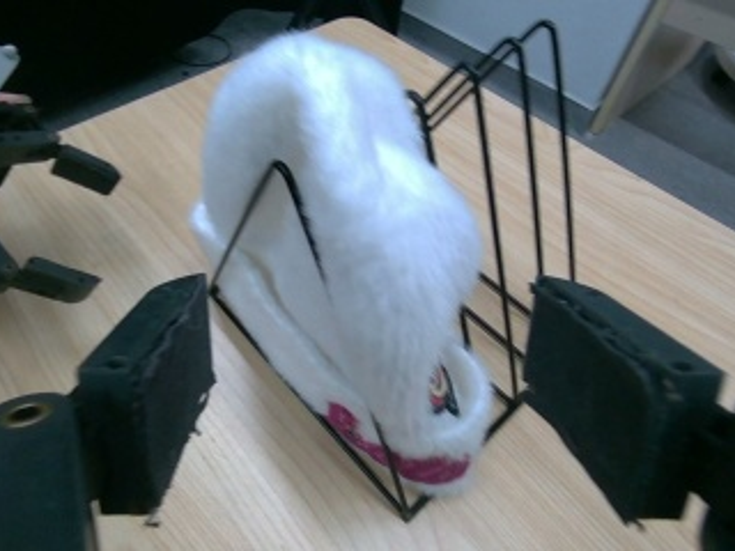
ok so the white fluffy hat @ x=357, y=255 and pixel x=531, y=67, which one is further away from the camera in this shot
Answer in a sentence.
It's pixel x=531, y=67.
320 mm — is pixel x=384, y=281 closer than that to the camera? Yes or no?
yes
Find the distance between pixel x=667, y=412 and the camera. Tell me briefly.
Approximately 69 mm.
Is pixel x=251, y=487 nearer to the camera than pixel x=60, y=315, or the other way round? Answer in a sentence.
That would be pixel x=251, y=487.
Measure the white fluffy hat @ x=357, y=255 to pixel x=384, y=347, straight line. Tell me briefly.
Looks like 33 mm.
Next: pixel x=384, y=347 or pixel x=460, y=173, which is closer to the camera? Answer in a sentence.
That would be pixel x=384, y=347.
